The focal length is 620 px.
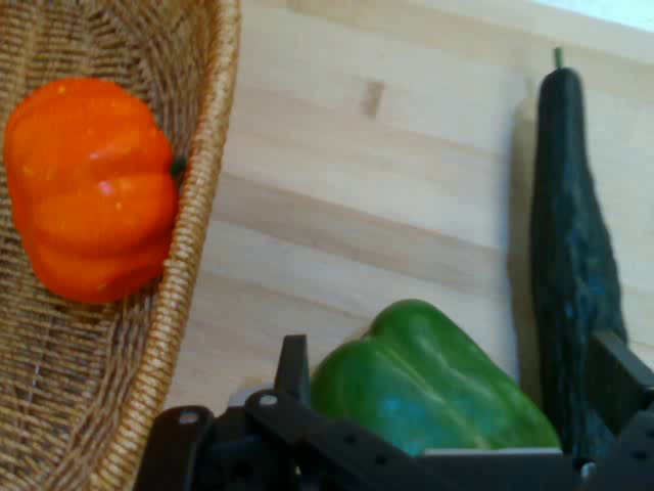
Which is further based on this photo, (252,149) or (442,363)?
(252,149)

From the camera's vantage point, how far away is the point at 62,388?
255mm

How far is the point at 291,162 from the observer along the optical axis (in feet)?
0.975

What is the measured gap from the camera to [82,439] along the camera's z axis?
24.8 cm

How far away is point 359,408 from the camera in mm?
205

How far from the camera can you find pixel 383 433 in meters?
0.200

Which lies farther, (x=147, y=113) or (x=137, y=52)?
(x=137, y=52)

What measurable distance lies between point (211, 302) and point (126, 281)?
0.054 m

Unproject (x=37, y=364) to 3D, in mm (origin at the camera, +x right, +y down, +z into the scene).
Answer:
(-120, 50, 258)

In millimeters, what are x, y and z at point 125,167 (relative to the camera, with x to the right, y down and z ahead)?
(-69, -27, 212)

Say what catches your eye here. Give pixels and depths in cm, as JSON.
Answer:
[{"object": "green bell pepper", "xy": [430, 385], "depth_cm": 21.0}]

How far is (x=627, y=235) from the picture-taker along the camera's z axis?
287 mm

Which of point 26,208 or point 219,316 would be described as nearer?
point 26,208

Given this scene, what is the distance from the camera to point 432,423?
0.200m

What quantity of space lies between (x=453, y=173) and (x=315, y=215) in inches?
2.74

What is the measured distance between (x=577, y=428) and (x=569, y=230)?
78 millimetres

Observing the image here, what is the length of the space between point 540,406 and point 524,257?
2.60 inches

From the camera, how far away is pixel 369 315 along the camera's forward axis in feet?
0.900
